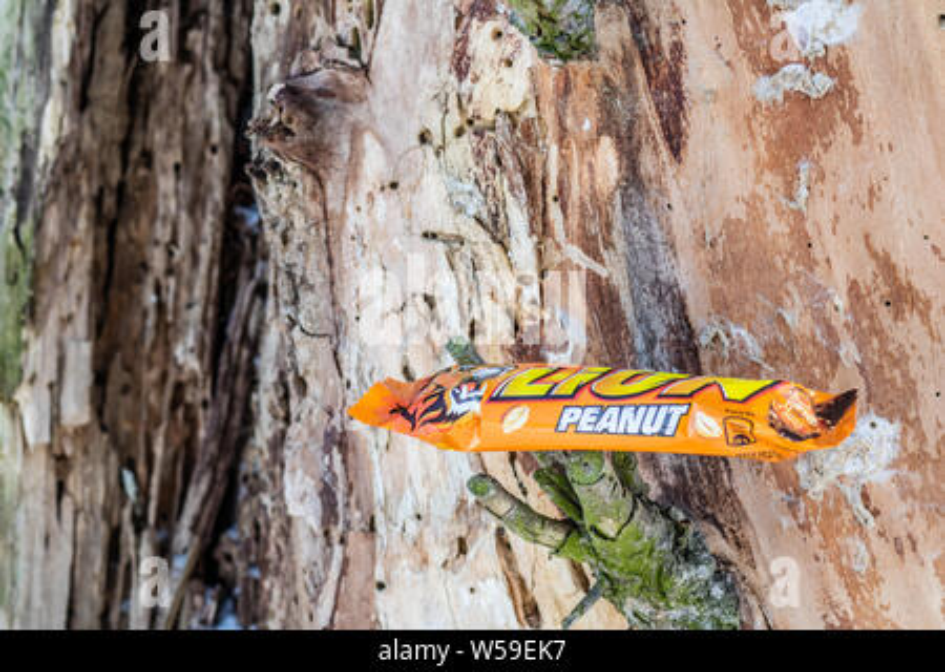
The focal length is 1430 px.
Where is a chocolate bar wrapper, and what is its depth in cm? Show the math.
Location: (610, 410)
Edges: (353, 406), (853, 418)
Apparent size = √((853 - 353)² + (418 - 406)²) = 500 px
Actual size ≈ 16.0 cm
Distance from the camera = focal length · actual size / apparent size = 1430 · 16.0 / 500 = 45.8 cm
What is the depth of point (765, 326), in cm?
48.9
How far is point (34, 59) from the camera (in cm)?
65.6
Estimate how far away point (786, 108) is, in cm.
47.9
